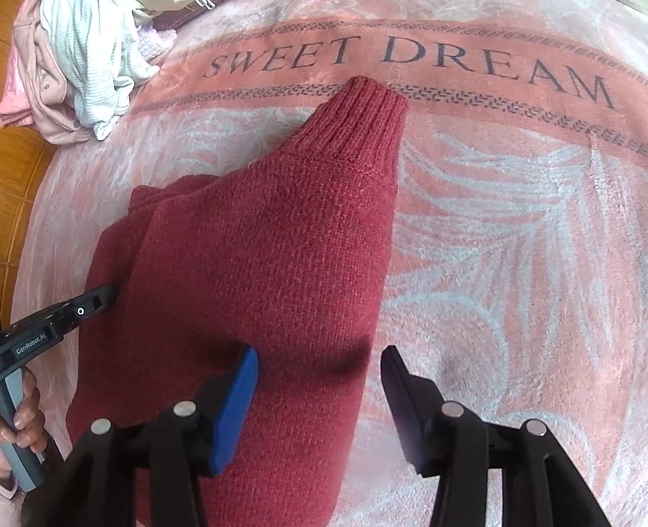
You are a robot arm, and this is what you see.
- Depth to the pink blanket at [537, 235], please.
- Around 5.3 inches
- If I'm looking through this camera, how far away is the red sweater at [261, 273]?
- Around 5.3 inches
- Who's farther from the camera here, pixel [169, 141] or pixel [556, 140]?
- Pixel [169, 141]
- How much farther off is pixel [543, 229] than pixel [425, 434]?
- Around 2.5 inches
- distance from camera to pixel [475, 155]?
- Around 6.1 inches
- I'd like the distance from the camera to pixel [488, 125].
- Around 6.1 inches
